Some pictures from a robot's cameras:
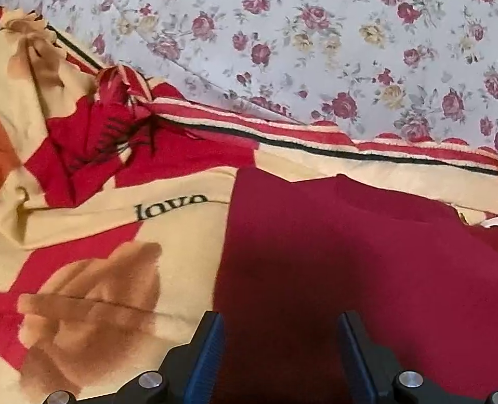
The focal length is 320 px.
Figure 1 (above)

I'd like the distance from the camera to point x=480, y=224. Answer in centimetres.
23.1
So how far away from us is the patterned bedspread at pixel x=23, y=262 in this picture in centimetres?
19.4
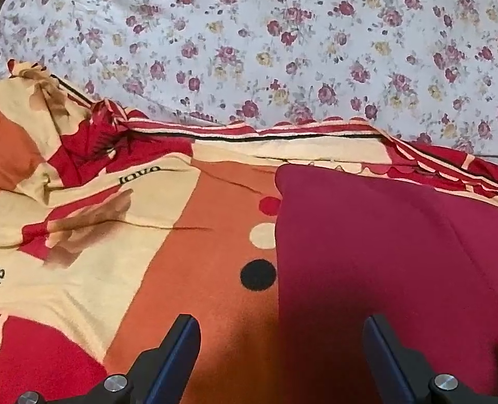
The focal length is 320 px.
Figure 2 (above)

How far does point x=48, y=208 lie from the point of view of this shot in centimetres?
34.3
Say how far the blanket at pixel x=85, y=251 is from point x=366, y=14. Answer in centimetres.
48.2
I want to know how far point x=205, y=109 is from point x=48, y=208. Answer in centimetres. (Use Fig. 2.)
25.8
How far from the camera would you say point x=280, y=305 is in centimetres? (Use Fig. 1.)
15.5
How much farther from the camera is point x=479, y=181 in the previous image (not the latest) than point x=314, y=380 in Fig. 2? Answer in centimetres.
12.7
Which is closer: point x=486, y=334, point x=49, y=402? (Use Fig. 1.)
point x=49, y=402
